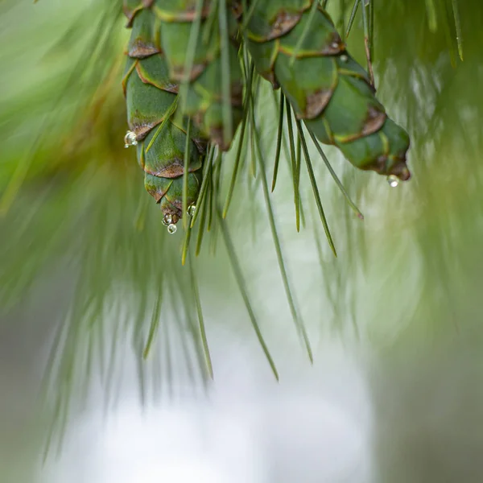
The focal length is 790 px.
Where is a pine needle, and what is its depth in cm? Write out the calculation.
Pixel: (277, 243)
Opposite edges: (253, 105), (311, 361)
Size in pixels = √((311 - 253)² + (361 - 105)²) = 262 px
Real size ≈ 7.0 cm
Depth = focal length · real size / size in pixels = 790 · 7.0 / 262 = 21.1 cm
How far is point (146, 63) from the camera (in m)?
0.180
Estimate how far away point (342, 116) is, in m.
0.162
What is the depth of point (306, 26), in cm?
16.0
